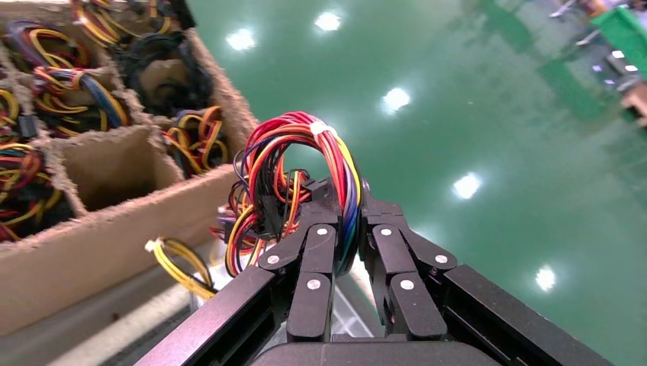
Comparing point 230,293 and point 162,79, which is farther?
point 162,79

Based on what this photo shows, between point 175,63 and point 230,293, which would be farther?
point 175,63

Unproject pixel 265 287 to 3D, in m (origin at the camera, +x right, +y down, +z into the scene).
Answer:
(-0.016, 0.027, 0.091)

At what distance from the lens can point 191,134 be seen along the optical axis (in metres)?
0.397

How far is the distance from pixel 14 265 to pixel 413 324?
0.320 meters

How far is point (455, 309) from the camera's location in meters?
0.095

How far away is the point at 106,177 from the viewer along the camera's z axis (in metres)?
0.384

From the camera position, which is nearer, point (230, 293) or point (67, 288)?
point (230, 293)

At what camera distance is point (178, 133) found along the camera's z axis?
36.9 cm

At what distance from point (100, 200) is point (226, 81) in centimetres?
21.5

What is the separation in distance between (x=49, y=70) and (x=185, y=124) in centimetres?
13.4

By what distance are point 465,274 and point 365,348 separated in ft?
0.144

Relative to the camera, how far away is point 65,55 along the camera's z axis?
14.91 inches

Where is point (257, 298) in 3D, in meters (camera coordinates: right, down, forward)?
(-0.018, 0.030, 0.088)

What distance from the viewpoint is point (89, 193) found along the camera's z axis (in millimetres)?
387

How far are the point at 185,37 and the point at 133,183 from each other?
197mm

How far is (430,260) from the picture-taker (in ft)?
0.331

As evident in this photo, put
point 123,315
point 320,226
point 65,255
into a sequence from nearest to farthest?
1. point 320,226
2. point 65,255
3. point 123,315

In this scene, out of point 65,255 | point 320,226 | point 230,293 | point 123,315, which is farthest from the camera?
point 123,315

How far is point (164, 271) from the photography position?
400mm

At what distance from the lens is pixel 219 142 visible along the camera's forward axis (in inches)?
16.57

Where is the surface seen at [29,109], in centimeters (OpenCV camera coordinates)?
(-29.4, -7.7, 32.7)

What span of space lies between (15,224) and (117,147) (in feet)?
0.372
